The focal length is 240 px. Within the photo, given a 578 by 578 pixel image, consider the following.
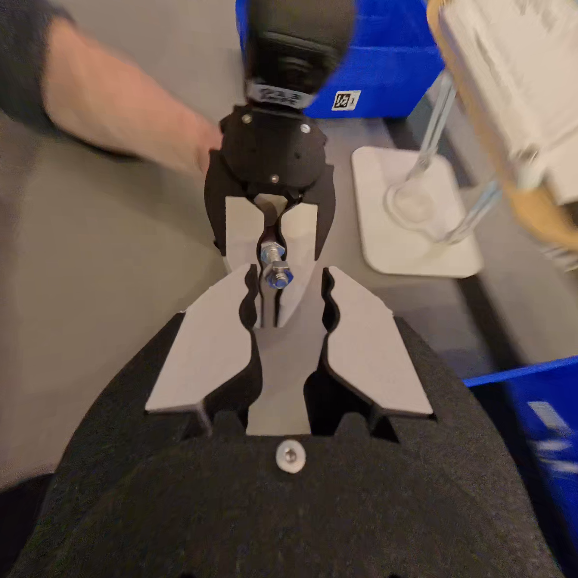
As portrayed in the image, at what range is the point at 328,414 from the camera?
24.1 centimetres

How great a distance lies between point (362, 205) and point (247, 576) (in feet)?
1.233

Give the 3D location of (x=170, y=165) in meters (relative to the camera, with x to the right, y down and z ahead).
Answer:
(-0.128, -0.134, 0.263)

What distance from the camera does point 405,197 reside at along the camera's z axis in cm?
35.7

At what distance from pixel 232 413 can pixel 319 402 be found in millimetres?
213

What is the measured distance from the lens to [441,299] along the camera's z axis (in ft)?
1.044

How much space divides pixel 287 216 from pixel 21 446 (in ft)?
1.027

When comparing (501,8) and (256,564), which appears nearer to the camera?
(256,564)

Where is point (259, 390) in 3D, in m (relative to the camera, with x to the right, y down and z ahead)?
(-0.009, 0.032, 0.076)

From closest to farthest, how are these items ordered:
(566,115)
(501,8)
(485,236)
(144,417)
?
(144,417)
(566,115)
(501,8)
(485,236)

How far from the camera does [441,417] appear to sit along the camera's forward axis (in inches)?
2.37

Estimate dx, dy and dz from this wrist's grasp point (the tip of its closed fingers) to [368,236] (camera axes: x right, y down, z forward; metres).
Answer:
(0.110, -0.062, 0.194)

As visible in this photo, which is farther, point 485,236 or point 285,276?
point 485,236

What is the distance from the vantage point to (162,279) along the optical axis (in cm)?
28.6

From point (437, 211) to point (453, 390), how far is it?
1.231 feet

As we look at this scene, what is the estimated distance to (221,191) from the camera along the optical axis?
0.164 meters

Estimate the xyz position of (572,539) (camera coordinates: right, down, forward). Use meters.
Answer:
(0.201, 0.177, 0.172)

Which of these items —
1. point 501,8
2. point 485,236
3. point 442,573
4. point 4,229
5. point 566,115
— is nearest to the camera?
point 442,573

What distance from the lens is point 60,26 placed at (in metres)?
0.228

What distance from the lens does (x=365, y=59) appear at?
1.082 feet

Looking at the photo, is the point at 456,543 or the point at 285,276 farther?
the point at 285,276

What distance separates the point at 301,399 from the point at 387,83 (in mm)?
466

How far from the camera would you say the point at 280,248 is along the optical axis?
16.8 centimetres

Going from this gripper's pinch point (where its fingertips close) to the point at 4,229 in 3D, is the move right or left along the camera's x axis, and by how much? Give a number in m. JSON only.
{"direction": "left", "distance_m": 0.332}

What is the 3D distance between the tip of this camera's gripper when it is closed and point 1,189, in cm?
40.2

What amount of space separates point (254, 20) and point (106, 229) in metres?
0.299

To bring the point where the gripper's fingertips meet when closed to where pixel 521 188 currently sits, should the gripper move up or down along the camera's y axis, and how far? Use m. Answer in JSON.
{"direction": "up", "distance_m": 0.062}
